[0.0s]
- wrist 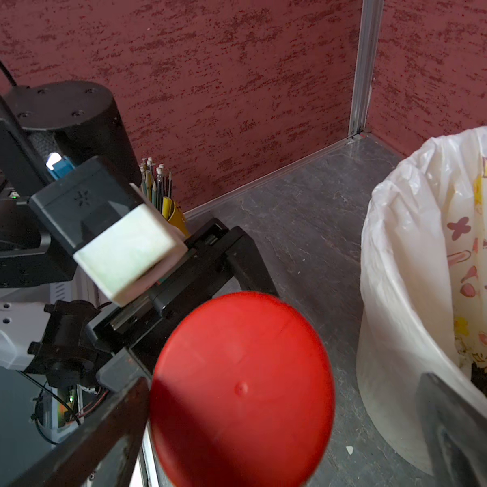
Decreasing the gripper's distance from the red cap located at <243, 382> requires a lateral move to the left.
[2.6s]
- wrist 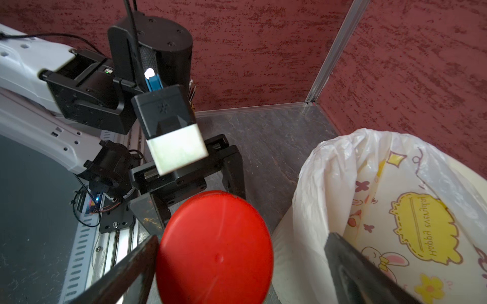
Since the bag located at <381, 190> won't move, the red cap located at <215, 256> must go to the right in the image to meet it.
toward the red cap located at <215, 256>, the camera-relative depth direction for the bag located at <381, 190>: closer
